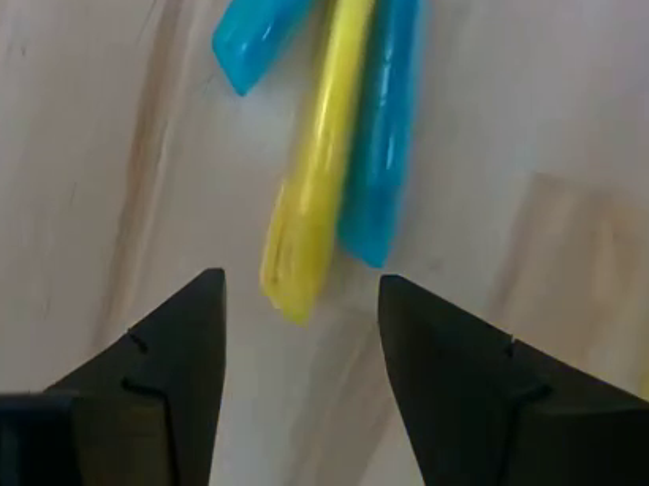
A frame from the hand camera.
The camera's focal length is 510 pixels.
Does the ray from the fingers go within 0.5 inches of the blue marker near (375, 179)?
no
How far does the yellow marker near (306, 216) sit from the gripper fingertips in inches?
approx. 0.9 inches
